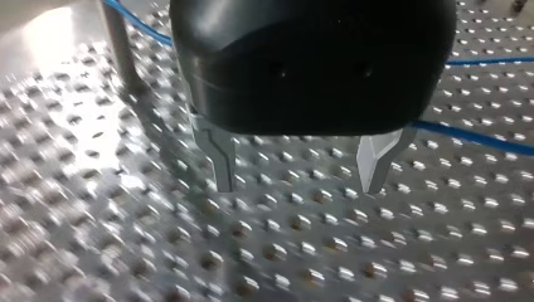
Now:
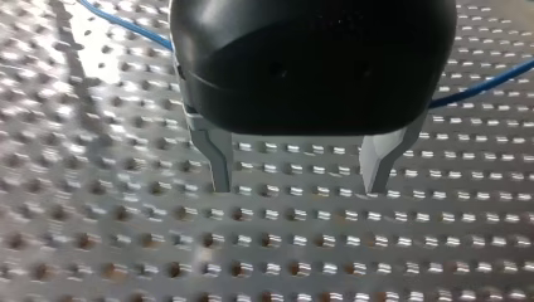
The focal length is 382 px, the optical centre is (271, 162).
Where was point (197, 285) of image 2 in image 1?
out of view
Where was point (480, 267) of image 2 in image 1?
out of view
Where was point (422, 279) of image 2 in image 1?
out of view
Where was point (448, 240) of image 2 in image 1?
out of view
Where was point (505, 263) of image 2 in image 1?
out of view
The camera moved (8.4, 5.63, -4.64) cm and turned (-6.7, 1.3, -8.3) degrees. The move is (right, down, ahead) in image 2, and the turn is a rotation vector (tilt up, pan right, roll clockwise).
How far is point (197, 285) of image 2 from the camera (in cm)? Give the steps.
Match in image 1: out of view, so can't triangulate
Depth: about 17.5 cm
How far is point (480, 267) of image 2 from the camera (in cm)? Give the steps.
Match in image 1: out of view, so can't triangulate
Depth: about 20.3 cm
